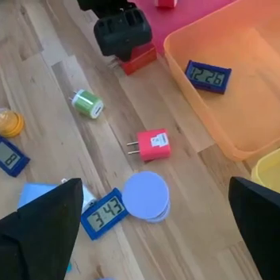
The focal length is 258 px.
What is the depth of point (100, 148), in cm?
36.9
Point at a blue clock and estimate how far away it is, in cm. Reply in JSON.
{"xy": [207, 77], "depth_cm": 36.7}
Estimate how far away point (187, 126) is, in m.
0.359
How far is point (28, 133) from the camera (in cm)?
39.6
